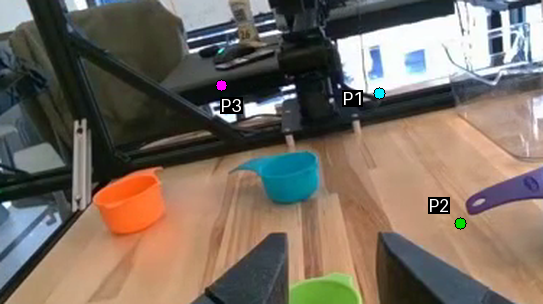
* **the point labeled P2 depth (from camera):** 430 mm
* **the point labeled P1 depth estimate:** 816 mm
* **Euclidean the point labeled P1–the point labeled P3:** 434 mm
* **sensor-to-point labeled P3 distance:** 1121 mm
